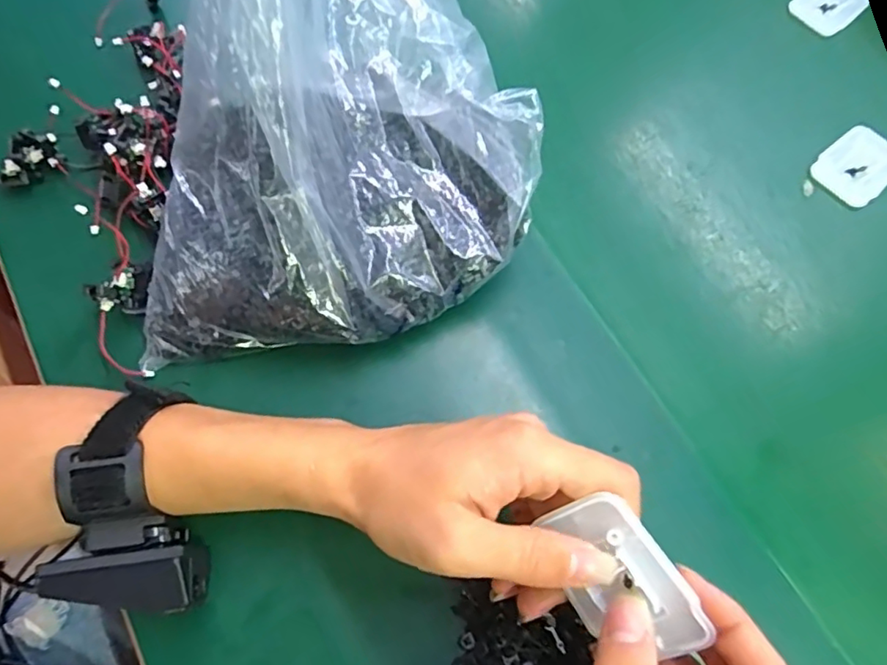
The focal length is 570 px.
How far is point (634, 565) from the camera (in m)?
0.217
